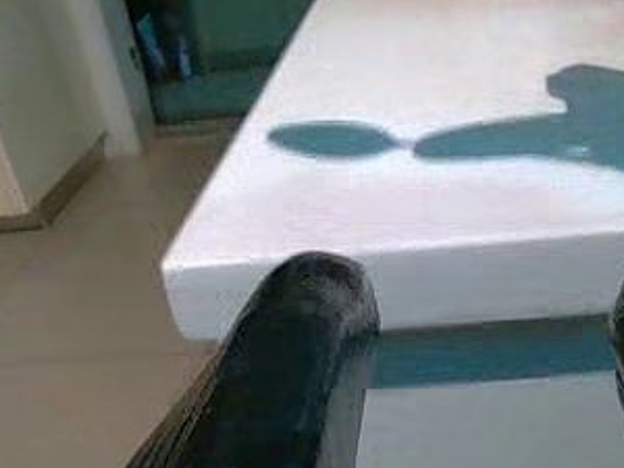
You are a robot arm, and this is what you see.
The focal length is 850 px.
Checking: how far is pixel (x=622, y=325) from my camera right now? A rough figure will do. Reply in plain English.
Answer: Depth: 10 cm.
Camera distance of pixel (x=396, y=134)? A rough figure will do. Reply in plain English.
Answer: I'd estimate 40 cm.
Pixel (x=523, y=452) and pixel (x=358, y=98): which is further from the camera? Reply in plain English.
Answer: It's pixel (x=358, y=98).
Depth to pixel (x=602, y=217), please. A rough figure will do. Reply in plain English.
Answer: 29 cm or so.
How far away does pixel (x=348, y=331) sit from the point where this was shot? A rough figure will do. Reply in plain English.
Answer: 8 cm or so.
How far back from the lens is pixel (x=290, y=194)? A rough figure will do. Reply in plain English.
Answer: Close to 36 cm.
